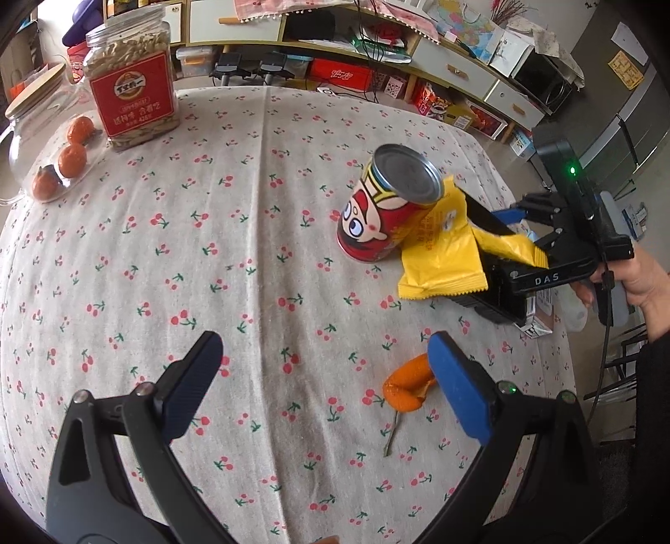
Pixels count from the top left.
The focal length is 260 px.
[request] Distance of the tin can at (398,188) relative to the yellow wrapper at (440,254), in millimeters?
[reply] 70 millimeters.
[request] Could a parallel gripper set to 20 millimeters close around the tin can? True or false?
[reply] False.
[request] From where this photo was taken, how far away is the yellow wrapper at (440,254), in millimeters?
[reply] 179 millimeters.
